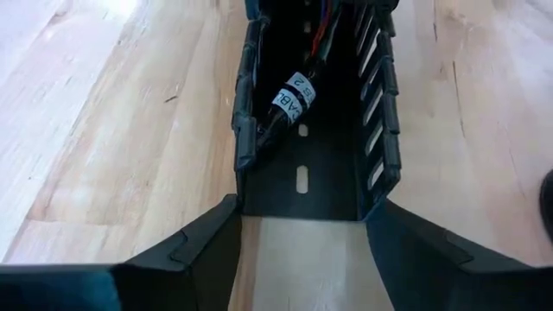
### between the spot at x=133, y=22 and the spot at x=303, y=238 which is further from camera
spot at x=133, y=22

### Compute the depth of the slotted duct at x=310, y=114 in camera coordinates. (Unit: m) Round it.
0.13

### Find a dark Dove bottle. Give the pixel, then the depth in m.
Not in frame.

